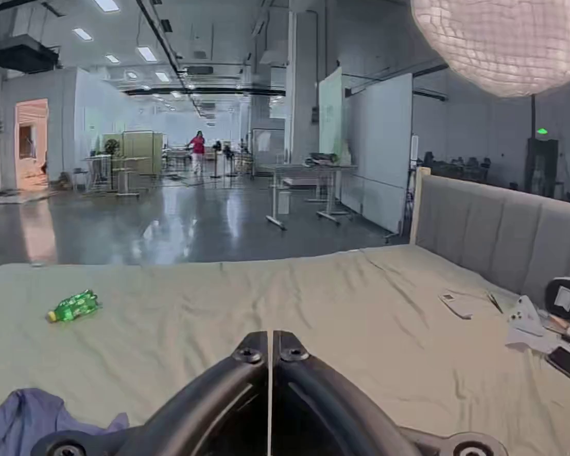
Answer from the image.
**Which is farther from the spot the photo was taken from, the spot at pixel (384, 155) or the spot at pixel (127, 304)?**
spot at pixel (384, 155)

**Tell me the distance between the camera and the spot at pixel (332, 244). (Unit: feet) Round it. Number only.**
10

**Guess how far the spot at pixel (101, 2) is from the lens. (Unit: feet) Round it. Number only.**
10

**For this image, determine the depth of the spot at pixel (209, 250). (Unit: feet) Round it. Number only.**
9

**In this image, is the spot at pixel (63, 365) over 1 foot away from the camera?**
yep

